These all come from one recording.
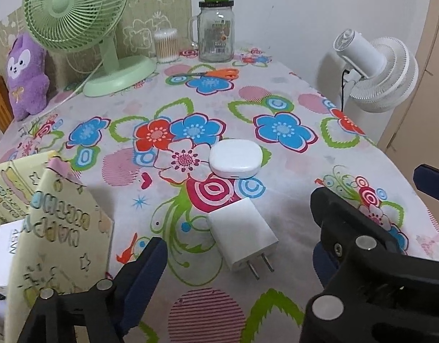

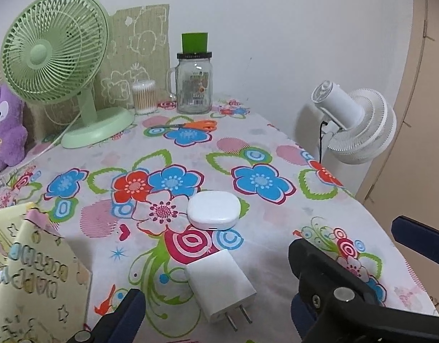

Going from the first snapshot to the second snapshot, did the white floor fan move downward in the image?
yes
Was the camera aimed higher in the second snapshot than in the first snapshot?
yes
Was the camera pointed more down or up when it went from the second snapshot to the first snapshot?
down
